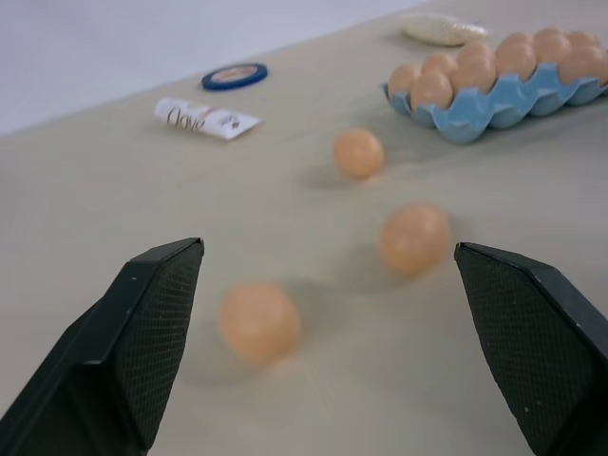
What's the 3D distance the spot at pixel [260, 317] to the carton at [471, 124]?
About 25.7 cm.
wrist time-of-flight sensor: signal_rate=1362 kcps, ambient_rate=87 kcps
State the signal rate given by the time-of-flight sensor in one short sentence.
The signal rate is 1362 kcps.
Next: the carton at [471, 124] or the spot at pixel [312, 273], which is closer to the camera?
The spot at pixel [312, 273].
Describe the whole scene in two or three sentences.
Three brown eggs lie loose on a plain, light-coloured surface, with the two dark fingers of a gripper reaching in from the bottom corners. Towards the back right is a light blue carton filled with more brown eggs, with a pale object behind it. A white tube with dark lettering and a roll of blue tape lie towards the back left.
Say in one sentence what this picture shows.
A gripper with two dark, ribbed fingers is over a pale surface holding loose brown eggs, a blue carton of eggs, a white tube and a roll of blue tape.
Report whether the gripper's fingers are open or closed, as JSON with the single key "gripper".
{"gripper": "open"}
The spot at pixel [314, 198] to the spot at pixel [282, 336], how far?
About 14.1 cm.
